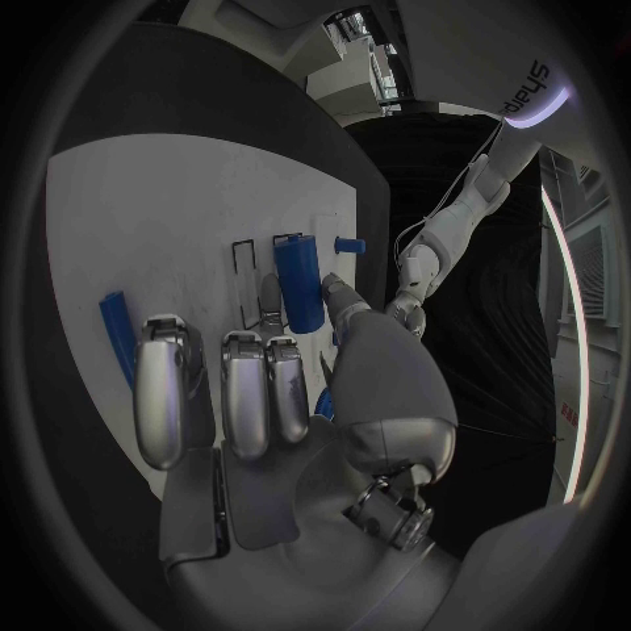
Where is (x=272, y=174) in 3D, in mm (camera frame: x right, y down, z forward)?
(-35, -103, 140)

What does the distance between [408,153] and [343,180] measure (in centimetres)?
120.4

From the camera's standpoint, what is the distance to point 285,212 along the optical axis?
0.534 ft

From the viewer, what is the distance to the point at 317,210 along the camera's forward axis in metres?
0.206

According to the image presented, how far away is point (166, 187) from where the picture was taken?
74 mm

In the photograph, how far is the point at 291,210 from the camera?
16.9cm

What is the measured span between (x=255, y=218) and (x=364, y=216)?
302 millimetres

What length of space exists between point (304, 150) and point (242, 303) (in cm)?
15.7

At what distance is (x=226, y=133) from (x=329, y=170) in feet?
0.525

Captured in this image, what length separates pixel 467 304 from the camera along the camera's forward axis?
0.723 m

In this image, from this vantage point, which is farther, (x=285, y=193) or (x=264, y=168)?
(x=285, y=193)

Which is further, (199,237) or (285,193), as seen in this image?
(285,193)

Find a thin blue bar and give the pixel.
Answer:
(115, 329)

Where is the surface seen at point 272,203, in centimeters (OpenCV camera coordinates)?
(-3.5, -8.2, 14.7)

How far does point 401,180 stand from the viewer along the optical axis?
1018 mm

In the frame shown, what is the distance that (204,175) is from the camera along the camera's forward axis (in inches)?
3.65

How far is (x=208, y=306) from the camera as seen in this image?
0.378 ft

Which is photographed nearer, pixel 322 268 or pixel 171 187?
pixel 171 187
